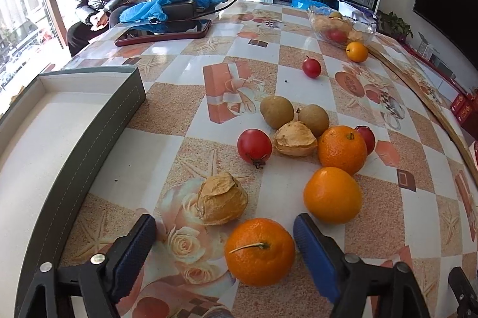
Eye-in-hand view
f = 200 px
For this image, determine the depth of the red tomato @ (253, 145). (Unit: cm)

It's roughly 12.7 cm from the lens.

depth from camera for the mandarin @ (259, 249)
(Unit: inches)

Looks like 3.4 in.

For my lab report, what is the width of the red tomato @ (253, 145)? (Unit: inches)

Somewhere near 0.9 in.

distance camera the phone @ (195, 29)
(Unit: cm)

26.4 cm or so.

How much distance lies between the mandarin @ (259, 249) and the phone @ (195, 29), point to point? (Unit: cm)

It comes to 31.3 cm.

